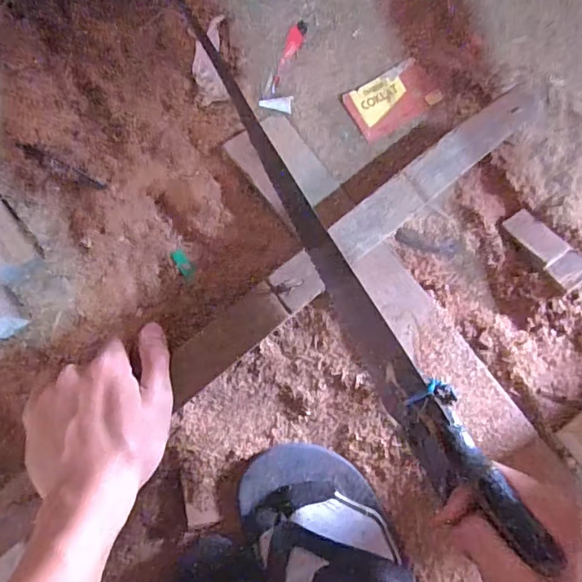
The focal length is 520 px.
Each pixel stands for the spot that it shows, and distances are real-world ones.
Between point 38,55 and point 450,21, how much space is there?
1.282 ft

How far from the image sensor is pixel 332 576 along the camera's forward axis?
400mm

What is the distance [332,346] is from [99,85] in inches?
12.55

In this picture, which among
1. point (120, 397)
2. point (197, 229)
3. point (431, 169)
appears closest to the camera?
point (120, 397)

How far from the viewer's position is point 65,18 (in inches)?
18.05

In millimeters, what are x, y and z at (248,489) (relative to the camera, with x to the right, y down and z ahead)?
(-36, 169, 439)

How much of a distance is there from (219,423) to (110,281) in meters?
0.16

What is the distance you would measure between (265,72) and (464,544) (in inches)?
16.13

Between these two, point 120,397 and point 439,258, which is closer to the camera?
point 120,397

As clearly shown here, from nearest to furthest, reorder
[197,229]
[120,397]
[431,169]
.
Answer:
[120,397] < [431,169] < [197,229]

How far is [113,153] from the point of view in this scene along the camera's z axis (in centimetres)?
47.5

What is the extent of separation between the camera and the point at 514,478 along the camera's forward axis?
0.30m

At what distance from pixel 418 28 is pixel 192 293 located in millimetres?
341

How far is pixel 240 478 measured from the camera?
0.44 meters

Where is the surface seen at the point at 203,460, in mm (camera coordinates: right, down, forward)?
(-76, 146, 444)

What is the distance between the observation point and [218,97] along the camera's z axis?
0.48m

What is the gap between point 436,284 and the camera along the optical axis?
490mm

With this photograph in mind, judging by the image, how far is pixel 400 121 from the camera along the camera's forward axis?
0.50 m

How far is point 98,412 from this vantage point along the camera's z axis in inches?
13.50

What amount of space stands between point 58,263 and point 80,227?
1.47 inches

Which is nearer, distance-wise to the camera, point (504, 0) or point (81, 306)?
point (81, 306)

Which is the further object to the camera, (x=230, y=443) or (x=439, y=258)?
(x=439, y=258)

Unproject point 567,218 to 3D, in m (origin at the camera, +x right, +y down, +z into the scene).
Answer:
(0.265, -0.070, 0.493)
